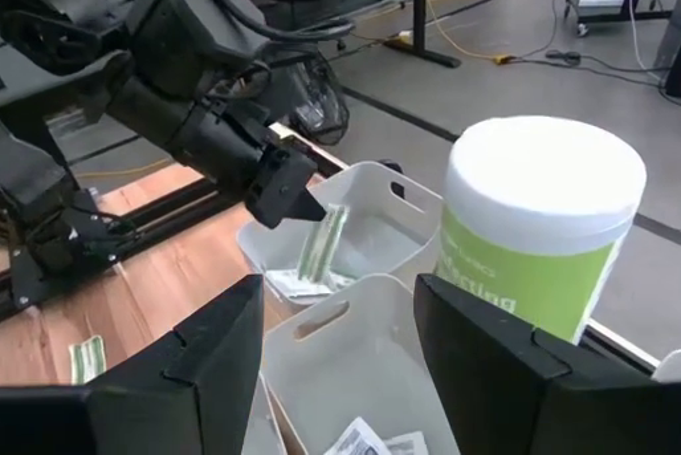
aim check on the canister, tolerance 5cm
No

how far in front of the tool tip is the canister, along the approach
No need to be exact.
11cm

